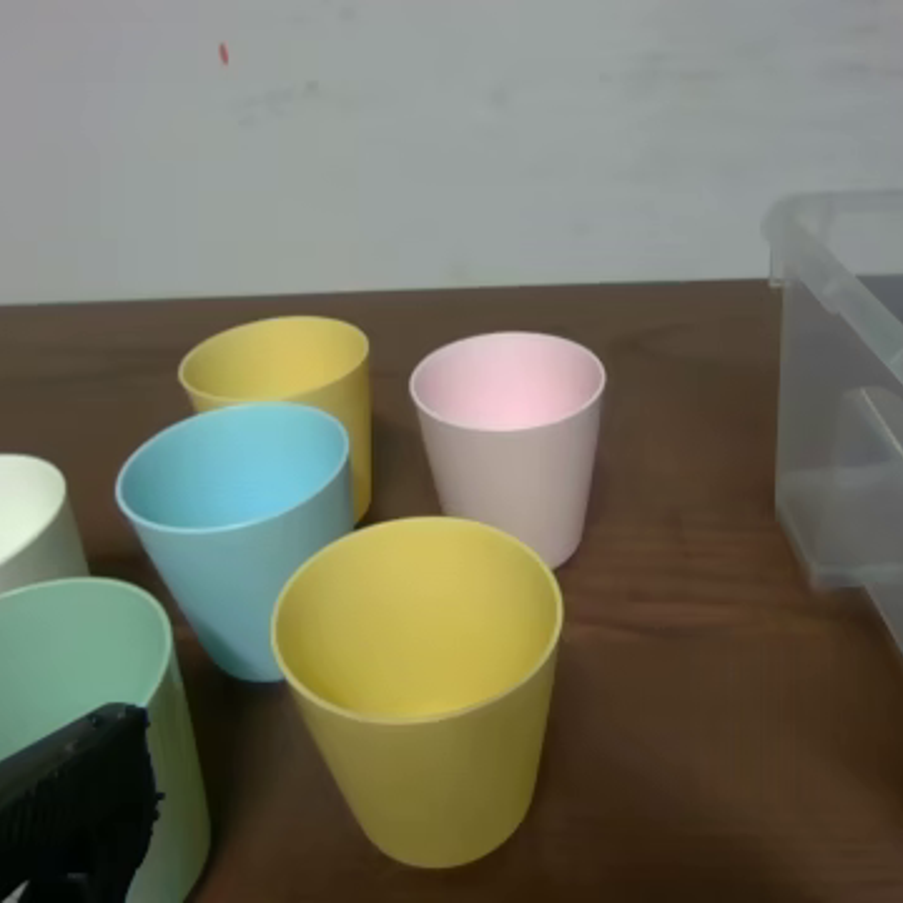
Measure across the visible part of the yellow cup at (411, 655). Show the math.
True span ≈ 9.7 cm
Opposite edges: (381, 850), (433, 517)
Apparent span = √((433 - 381)² + (850 - 517)²) = 337 px
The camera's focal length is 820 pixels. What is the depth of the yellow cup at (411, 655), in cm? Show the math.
Depth = focal length · true span / apparent span = 820 · 9.7 / 337 = 23.6 cm
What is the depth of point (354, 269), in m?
0.59
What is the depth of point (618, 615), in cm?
32.5
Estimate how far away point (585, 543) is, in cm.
36.2
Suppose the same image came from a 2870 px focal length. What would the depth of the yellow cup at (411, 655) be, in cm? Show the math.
Depth = focal length · true span / apparent span = 2870 · 9.7 / 337 = 82.6 cm
